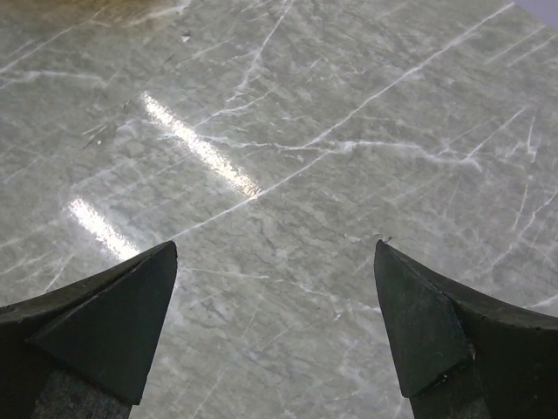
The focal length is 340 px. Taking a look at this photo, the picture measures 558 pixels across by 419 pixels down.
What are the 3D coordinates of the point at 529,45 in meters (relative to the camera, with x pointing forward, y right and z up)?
(0.401, 0.289, 0.191)

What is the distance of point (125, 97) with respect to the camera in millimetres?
398

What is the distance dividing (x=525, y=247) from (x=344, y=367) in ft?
0.763

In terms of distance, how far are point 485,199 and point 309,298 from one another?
0.222 meters

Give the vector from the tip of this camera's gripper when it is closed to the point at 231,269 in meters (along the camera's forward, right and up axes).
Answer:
(0.217, -0.053, -0.047)

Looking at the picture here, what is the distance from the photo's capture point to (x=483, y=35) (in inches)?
15.90

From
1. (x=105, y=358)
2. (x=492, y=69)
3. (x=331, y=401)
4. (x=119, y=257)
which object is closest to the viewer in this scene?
(x=105, y=358)

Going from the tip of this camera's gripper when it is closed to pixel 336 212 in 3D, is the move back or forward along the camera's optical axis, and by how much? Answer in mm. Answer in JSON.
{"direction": "forward", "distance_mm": 225}

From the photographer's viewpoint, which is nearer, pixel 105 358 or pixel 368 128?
pixel 105 358

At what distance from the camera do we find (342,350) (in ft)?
1.158

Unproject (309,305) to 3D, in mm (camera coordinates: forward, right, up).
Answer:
(360, 26, -103)

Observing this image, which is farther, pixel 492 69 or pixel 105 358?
pixel 492 69

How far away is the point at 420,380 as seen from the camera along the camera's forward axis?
98 millimetres

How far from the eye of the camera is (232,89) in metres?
0.397

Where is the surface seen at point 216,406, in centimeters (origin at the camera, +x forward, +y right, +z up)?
(34.6, -7.0, -20.2)

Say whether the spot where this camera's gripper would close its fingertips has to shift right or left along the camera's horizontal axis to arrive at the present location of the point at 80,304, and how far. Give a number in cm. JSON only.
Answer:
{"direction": "left", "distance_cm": 4.5}

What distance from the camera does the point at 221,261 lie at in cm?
36.8

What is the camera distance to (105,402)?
3.64 inches

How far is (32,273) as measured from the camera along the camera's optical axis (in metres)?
0.369

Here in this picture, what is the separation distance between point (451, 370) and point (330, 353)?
0.968ft

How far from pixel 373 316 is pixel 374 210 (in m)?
0.112

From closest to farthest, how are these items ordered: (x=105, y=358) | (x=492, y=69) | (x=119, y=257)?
(x=105, y=358) → (x=119, y=257) → (x=492, y=69)

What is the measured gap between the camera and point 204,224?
374 millimetres

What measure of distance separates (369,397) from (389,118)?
11.80 inches

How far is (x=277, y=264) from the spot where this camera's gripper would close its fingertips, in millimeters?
221

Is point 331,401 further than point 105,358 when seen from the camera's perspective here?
Yes

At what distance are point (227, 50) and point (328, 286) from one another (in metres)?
0.296
